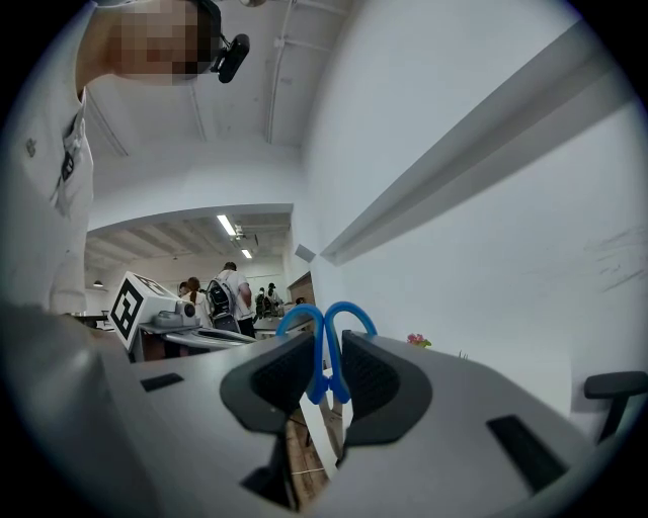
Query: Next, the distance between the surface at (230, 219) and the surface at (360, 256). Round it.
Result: About 136 in.
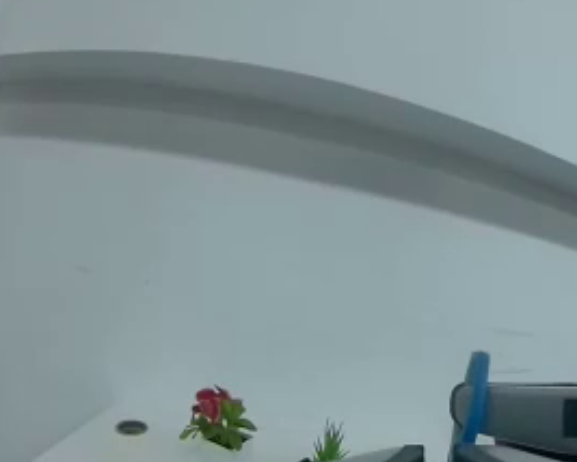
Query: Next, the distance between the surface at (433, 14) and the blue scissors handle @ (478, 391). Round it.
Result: About 29 in.
